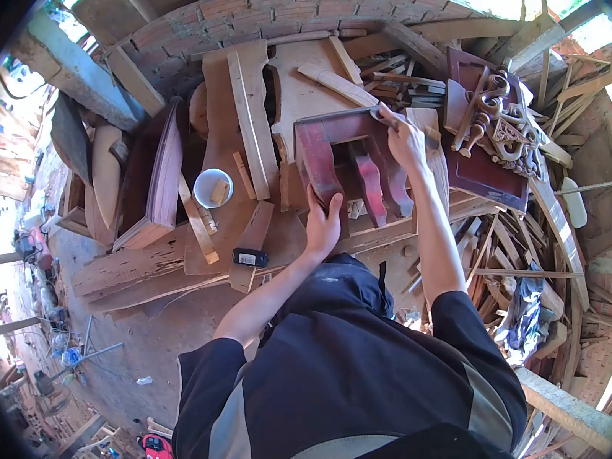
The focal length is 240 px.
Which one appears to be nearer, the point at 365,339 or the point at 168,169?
the point at 365,339

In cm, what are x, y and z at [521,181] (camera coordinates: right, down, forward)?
(87.0, -20.5, 63.8)

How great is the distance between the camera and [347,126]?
0.486 m

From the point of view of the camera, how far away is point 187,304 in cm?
152.3

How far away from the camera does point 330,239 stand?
468mm

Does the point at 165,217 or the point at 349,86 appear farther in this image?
the point at 349,86

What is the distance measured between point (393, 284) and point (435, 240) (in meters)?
1.416

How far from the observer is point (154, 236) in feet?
2.303

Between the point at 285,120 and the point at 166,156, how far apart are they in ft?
1.449

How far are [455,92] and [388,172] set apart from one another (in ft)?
1.834

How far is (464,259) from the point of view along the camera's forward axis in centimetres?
161.8

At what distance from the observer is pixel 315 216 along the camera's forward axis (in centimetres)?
48.9

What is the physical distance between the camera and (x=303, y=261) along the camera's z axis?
47.4 cm

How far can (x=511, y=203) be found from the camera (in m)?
0.652

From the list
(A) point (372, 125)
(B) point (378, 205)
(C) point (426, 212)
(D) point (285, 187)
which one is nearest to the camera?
(C) point (426, 212)

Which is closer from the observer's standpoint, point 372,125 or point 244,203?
point 372,125

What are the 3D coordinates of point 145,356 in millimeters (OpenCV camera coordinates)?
(-1403, 1060, 1435)

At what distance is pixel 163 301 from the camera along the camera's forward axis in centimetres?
109.9

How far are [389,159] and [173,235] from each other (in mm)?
774

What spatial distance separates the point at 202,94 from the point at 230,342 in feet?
2.778

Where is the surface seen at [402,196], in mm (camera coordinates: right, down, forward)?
(221, -76, 505)

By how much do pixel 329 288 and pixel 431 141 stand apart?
1.922 ft

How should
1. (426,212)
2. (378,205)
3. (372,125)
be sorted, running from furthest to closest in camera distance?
(378,205) → (372,125) → (426,212)
